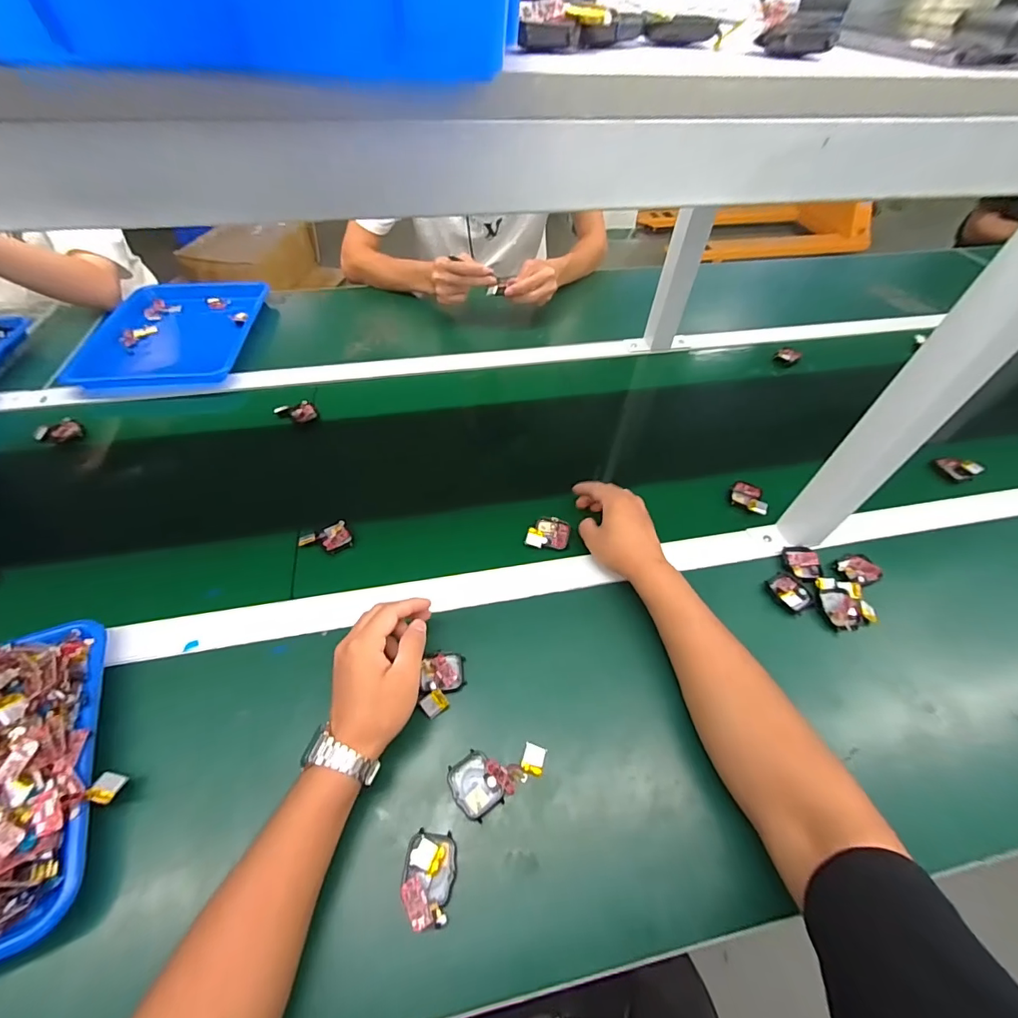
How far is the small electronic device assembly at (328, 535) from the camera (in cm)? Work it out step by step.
Edge pixels: (297, 547), (348, 527)
Actual size ~ 6.5 cm
Apparent size = sqrt((348 - 297)**2 + (547 - 527)**2) = 55 px
Focal length ~ 450 px
Distance = focal length * actual size / apparent size = 450 * 6.5 / 55 = 53.2 cm
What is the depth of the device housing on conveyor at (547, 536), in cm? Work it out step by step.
Edge pixels: (526, 534), (570, 534)
Actual size ~ 5.4 cm
Apparent size = 570 - 526 = 44 px
Distance = focal length * actual size / apparent size = 450 * 5.4 / 44 = 55.2 cm
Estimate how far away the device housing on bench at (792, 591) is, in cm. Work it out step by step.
Edge pixels: (776, 575), (804, 611)
Actual size ~ 5.1 cm
Apparent size = sqrt((804 - 776)**2 + (611 - 575)**2) = 46 px
Distance = focal length * actual size / apparent size = 450 * 5.1 / 46 = 49.9 cm
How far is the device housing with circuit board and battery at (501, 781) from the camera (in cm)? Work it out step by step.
Edge pixels: (458, 808), (543, 748)
Actual size ~ 9.1 cm
Apparent size = sqrt((543 - 458)**2 + (808 - 748)**2) = 104 px
Distance = focal length * actual size / apparent size = 450 * 9.1 / 104 = 39.4 cm
